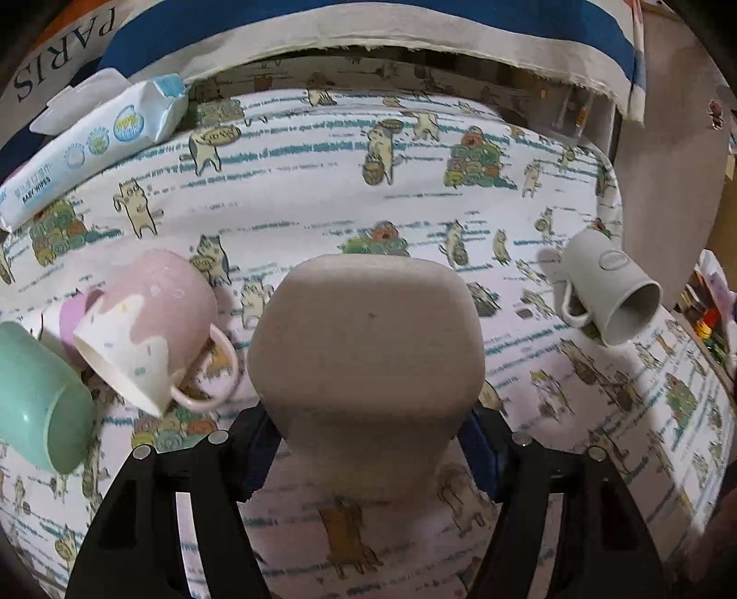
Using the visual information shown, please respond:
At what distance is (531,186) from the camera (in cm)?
27.4

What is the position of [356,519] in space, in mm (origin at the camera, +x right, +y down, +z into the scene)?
(-5, 109, 116)

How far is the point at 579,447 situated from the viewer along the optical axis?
0.134 metres

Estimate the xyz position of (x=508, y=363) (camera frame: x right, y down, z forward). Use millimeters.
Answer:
(107, 42, 193)

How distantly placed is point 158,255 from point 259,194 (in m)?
0.087

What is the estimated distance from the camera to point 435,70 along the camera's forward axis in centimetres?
28.8

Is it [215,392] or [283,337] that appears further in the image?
[215,392]

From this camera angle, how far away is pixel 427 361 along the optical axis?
0.068 meters

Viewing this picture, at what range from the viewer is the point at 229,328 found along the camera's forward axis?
0.215m

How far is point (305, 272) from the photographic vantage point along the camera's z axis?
9.2 cm

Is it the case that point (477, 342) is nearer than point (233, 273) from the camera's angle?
Yes

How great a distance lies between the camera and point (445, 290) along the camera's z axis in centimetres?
8.5

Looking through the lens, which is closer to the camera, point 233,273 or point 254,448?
point 254,448

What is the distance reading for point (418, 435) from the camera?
7.2 centimetres

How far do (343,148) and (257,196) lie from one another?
74 millimetres

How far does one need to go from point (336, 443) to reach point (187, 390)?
0.151 metres

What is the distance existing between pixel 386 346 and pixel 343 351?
0.036 feet

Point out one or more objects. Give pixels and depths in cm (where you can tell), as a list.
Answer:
- mint cup (37, 396)
- small purple cup (76, 318)
- white mug (608, 295): 18.3 cm
- wipes pack (92, 143)
- cat-print tablecloth (323, 194): 20.8 cm
- beige-grey cup (366, 350): 7.0 cm
